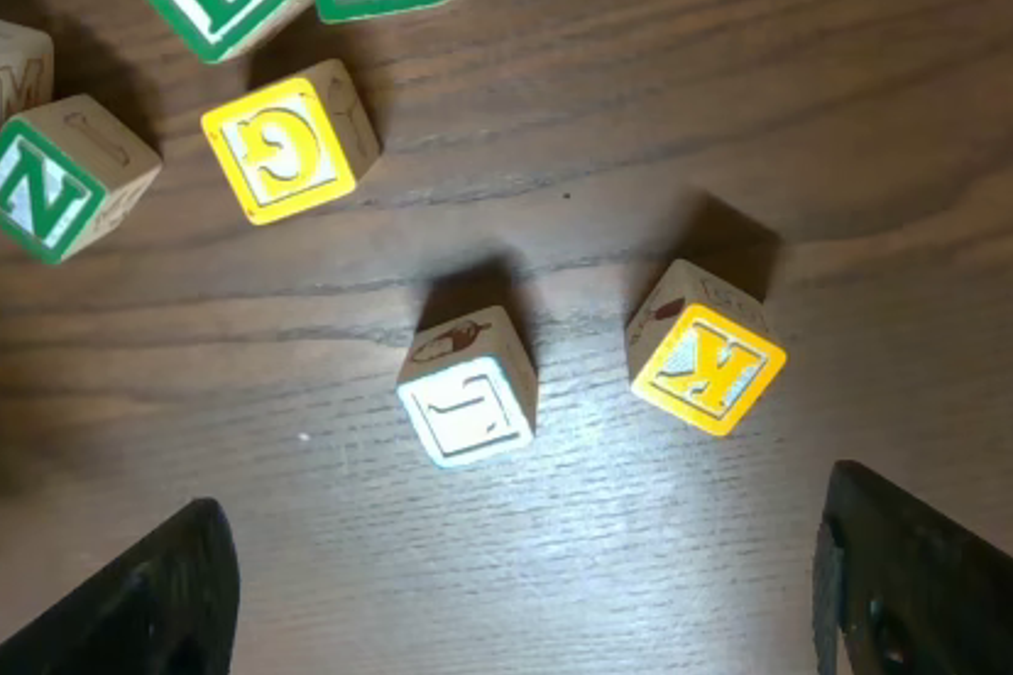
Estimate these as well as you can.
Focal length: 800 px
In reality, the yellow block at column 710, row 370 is one inch wide.
